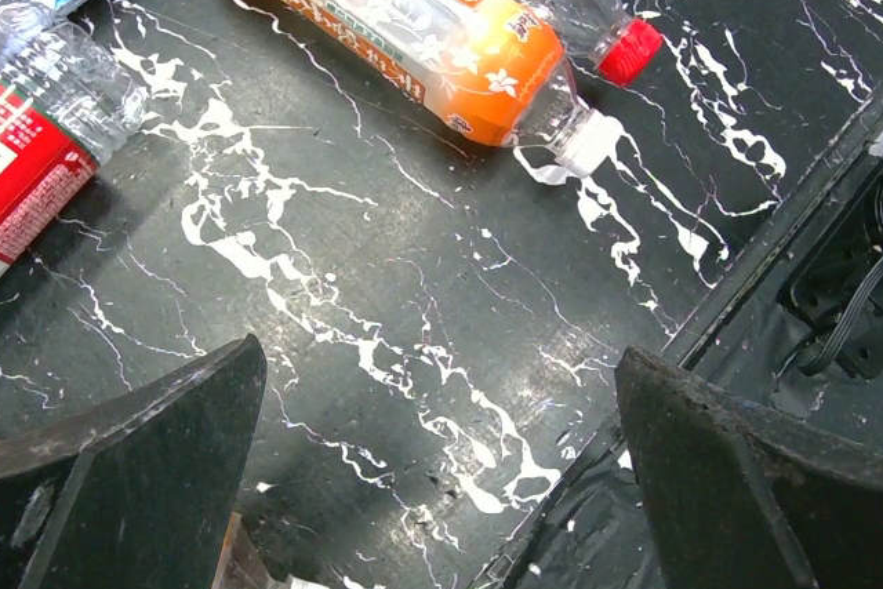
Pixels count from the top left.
Looking at the image, the bottle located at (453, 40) is positioned relative to the red label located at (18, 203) in this vertical direction: up.
Side of the red label the gripper is on (as seen in the image): right
Taking the red label as reference, the bottle appears on the right side in the photo.
